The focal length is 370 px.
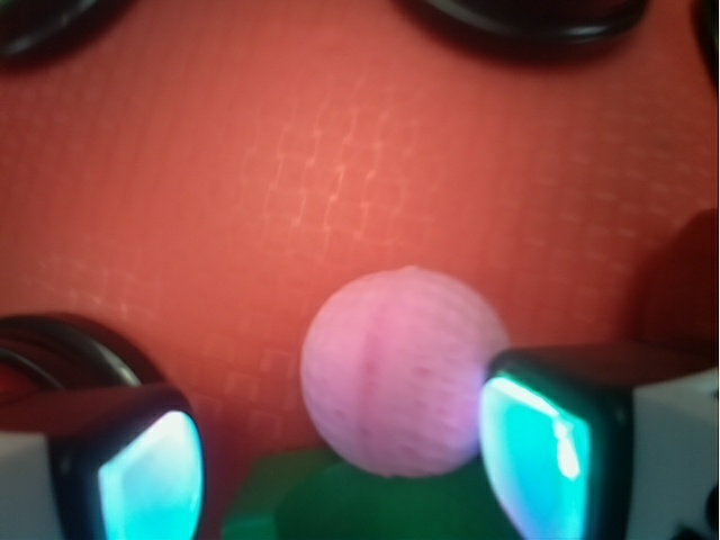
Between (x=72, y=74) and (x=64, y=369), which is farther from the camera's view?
(x=72, y=74)

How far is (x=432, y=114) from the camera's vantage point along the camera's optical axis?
4.01 inches

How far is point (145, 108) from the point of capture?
0.348 feet

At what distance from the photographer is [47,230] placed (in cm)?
10.4

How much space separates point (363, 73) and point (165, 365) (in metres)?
0.10

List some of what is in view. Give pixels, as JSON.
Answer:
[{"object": "pink ball", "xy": [399, 371]}]

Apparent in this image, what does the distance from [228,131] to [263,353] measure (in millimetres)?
63

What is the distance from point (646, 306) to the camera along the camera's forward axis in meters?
0.09

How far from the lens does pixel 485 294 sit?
9.6 cm

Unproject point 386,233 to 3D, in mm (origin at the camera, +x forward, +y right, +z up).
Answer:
(99, 12, 11)

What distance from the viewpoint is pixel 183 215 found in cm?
10.2

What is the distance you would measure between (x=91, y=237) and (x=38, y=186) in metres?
0.03

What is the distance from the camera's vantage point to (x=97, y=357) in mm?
94

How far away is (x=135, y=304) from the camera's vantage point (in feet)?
0.33

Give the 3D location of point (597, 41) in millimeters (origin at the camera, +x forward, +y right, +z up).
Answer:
(95, 72, 66)

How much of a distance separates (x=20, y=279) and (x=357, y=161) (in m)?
0.10
